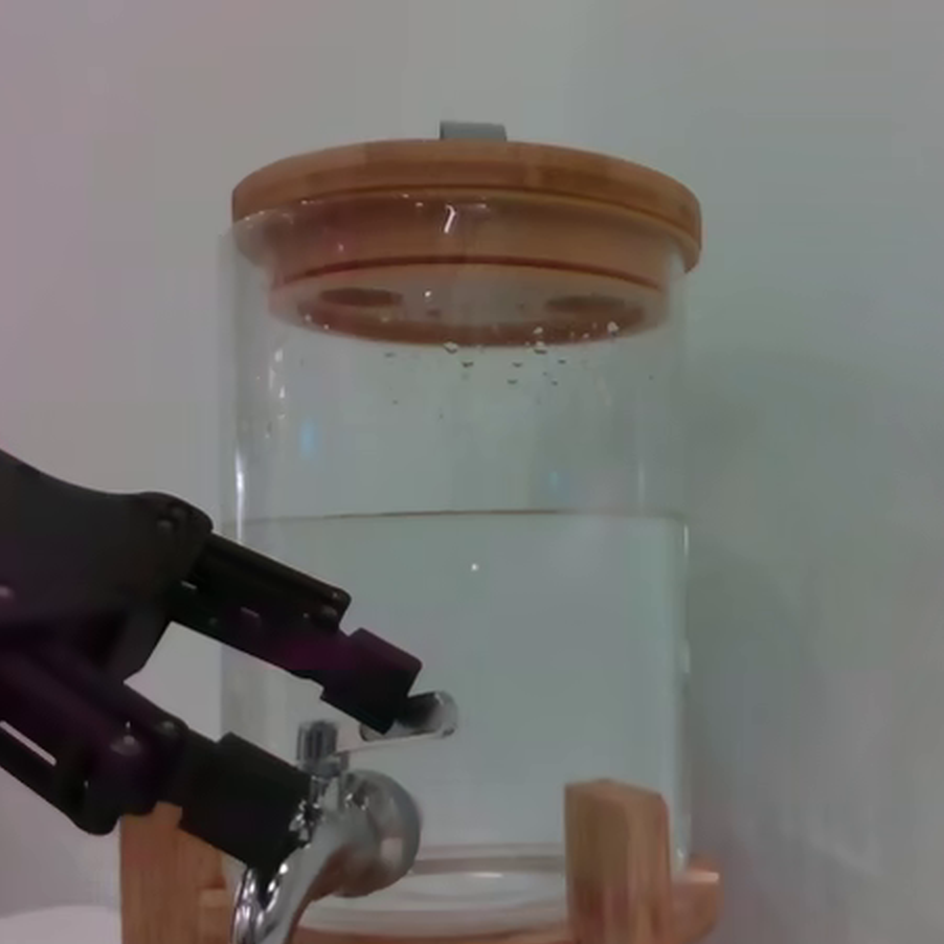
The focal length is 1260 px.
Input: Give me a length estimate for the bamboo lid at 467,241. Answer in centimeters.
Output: It measures roughly 14.3 centimeters.
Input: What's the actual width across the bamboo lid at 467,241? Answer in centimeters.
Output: I'd put it at 5.6 centimeters.
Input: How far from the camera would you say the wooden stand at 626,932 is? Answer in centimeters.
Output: Somewhere near 33.5 centimeters.
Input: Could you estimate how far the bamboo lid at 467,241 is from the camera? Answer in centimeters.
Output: 36.0 centimeters from the camera.
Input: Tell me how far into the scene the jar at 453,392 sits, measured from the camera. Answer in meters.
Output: 0.366 meters, roughly.
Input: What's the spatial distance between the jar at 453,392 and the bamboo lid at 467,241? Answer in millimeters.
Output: Looks like 43 millimeters.
